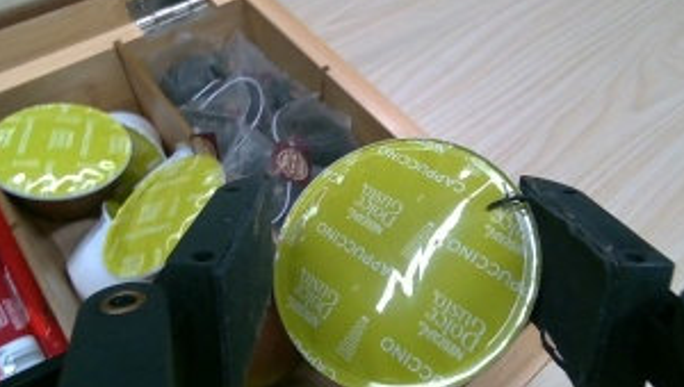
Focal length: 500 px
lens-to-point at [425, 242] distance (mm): 91
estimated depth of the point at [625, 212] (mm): 283
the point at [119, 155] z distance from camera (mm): 207
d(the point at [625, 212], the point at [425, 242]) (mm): 244
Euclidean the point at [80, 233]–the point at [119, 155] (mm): 53
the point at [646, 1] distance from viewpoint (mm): 406
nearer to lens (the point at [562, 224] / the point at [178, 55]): point at [562, 224]
